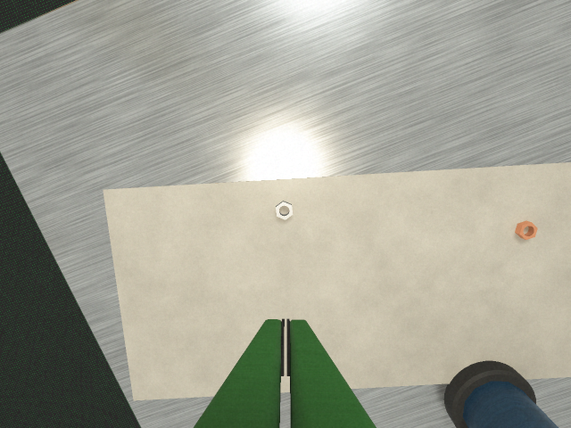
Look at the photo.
Do you know how far the fingertips are from the nut near (530, 232), in m? Return JSON.

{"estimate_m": 0.342}

Fingers closer to the spot at (230, 165) or the spot at (532, 163)? Return JSON.

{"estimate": "spot at (230, 165)"}

Camera distance of the nut near (282, 215), in m? Return JSON.

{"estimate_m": 0.370}

find the forward offset of the spot at (542, 343) from the fingertips along the tool axis
[m] Return JSON.

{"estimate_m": 0.243}

In the wrist camera's image, what's the vertical gap between the nut near (282, 215) and the gripper's pointing direction, in m? Return JSON. Count up as positive.

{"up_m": 0.009}

how much do we translate the arm in the plane normal to the approach direction to target the spot at (542, 343)
[m] Return JSON. Positive means left and up.

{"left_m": -0.277, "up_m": -0.134}

